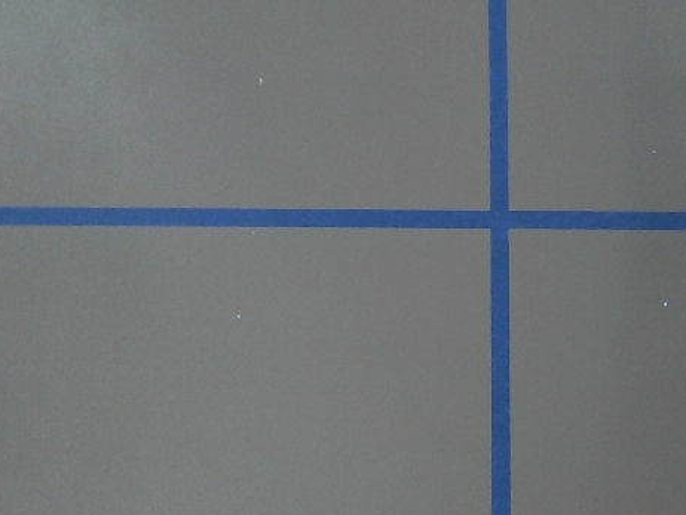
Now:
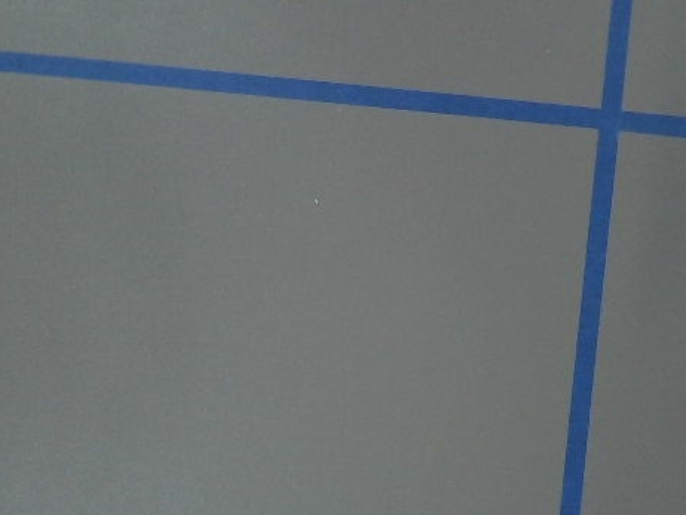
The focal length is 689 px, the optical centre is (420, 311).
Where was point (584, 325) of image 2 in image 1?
[496, 407]
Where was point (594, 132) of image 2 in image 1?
[487, 232]
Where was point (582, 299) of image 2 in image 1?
[492, 382]
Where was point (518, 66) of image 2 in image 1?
[412, 179]
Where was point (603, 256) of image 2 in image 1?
[506, 341]
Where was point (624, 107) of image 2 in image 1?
[510, 207]
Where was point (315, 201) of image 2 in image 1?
[239, 316]
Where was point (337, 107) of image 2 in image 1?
[253, 230]
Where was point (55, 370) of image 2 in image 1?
[5, 496]
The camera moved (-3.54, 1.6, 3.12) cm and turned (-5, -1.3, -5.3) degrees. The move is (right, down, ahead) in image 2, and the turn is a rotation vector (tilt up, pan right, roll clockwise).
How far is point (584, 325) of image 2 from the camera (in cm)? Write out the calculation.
Same point in image 1: (496, 407)
Lens distortion: small
Corrected for the turn = (496, 407) rotated by (5, 1.3, 5.3) degrees = (505, 354)
Shift in x = 505 - 584 = -79 px
Pixels from centre = 505 - 420 = 85 px
Depth = (focal length · move right - pixels from centre · move ahead) / shift = (689 · (-3.54) - 85 · 3.12) / (-79) = (-2439.06 - 265.2) / (-79) = -2704.26 / (-79) = 34.2 cm
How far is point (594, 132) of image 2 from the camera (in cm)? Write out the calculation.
Same point in image 1: (487, 232)
Lens distortion: small
Corrected for the turn = (487, 232) rotated by (5, 1.3, 5.3) degrees = (514, 178)
Shift in x = 514 - 594 = -80 px
Pixels from centre = 514 - 420 = 94 px
Depth = (focal length · move right - pixels from centre · move ahead) / shift = (689 · (-3.54) - 94 · 3.12) / (-80) = (-2439.06 - 293.28) / (-80) = -2732.34 / (-80) = 34.2 cm
